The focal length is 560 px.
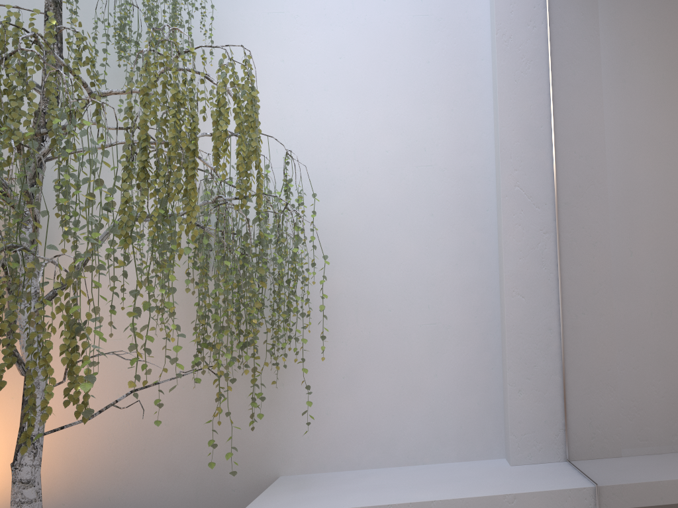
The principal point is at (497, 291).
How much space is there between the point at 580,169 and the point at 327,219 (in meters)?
1.39

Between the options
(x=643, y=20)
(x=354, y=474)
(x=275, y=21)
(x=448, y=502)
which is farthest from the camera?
(x=275, y=21)

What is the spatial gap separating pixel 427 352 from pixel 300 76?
1.67m

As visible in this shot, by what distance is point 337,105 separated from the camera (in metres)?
3.06

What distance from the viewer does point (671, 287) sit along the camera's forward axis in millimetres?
1583

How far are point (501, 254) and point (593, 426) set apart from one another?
1049mm

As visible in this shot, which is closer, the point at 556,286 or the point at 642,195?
the point at 642,195

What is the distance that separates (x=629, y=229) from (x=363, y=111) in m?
1.85

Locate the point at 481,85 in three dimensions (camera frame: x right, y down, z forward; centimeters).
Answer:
(-11, -117, 316)

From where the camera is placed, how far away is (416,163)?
308 cm

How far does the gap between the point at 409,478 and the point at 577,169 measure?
1.64 metres

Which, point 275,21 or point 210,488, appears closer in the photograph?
point 210,488

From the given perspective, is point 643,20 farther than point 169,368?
No

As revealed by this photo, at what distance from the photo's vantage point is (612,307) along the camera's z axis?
2.09 m

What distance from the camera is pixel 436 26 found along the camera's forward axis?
125 inches

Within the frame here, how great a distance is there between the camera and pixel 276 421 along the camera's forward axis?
2869 mm

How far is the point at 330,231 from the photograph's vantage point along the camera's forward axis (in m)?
2.99

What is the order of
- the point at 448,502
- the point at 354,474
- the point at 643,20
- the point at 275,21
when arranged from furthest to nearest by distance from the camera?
1. the point at 275,21
2. the point at 354,474
3. the point at 448,502
4. the point at 643,20

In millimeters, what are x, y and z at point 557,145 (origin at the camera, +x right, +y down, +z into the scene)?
(307, -759, 2884)

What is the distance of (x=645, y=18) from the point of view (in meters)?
1.72

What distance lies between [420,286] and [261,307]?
2.63 ft

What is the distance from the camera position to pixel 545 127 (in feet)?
9.80

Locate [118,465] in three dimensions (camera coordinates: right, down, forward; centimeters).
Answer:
(-185, 86, 276)
